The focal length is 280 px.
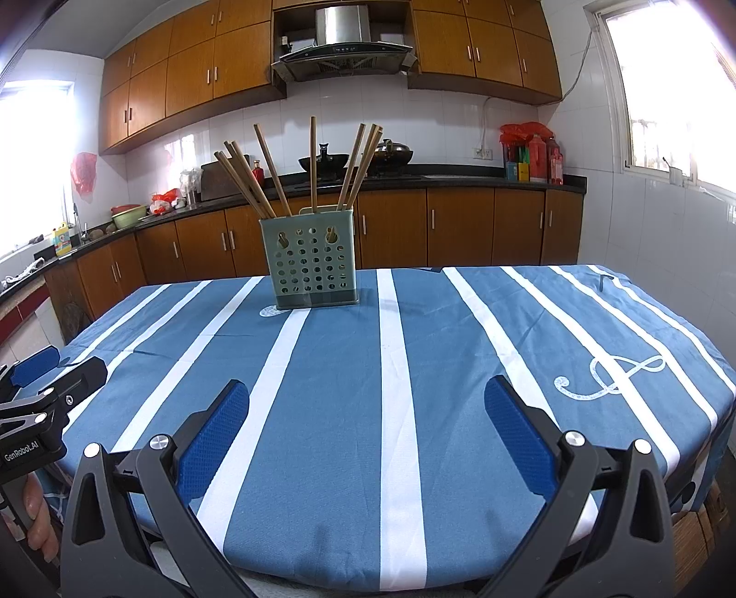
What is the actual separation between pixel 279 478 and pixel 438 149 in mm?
2143

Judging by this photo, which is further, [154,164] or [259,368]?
[154,164]

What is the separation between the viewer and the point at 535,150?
1.495 metres

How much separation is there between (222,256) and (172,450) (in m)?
1.691

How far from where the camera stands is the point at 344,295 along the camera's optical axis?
42.5 centimetres

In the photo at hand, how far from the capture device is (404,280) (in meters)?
0.506

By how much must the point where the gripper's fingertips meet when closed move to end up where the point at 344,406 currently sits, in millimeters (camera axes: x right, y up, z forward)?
(-22, -60, 112)

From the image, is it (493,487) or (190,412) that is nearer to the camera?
(493,487)

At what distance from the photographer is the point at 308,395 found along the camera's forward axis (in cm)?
25.6

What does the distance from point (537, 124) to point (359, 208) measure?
1.603 metres

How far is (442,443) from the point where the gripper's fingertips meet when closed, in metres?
0.117

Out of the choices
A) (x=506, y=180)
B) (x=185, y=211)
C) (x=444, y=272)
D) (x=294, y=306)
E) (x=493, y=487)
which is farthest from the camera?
(x=506, y=180)

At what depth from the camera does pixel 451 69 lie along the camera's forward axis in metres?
1.283

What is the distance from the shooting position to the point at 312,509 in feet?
0.491

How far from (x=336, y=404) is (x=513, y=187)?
1650mm

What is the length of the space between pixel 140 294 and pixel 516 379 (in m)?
0.767

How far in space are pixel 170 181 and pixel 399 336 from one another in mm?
2429

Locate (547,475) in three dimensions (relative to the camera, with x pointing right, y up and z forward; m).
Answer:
(0.051, -0.050, 0.057)

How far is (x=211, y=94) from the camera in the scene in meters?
1.256

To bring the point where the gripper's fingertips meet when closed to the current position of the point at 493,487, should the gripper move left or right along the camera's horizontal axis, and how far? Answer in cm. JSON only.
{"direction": "right", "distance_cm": 8.7}

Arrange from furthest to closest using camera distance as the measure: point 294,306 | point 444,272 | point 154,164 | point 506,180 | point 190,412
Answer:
point 154,164, point 506,180, point 444,272, point 294,306, point 190,412

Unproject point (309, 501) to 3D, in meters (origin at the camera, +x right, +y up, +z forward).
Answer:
(-0.040, -0.139, 0.156)

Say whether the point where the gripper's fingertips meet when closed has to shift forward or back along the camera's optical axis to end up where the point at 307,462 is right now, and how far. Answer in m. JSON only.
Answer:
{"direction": "forward", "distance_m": 0.059}

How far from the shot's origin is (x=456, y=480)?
164 millimetres

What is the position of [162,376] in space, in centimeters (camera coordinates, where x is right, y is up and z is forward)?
(-25.4, -9.6, 27.3)

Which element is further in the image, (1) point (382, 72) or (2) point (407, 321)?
(1) point (382, 72)

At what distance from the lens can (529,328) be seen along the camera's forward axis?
333 mm
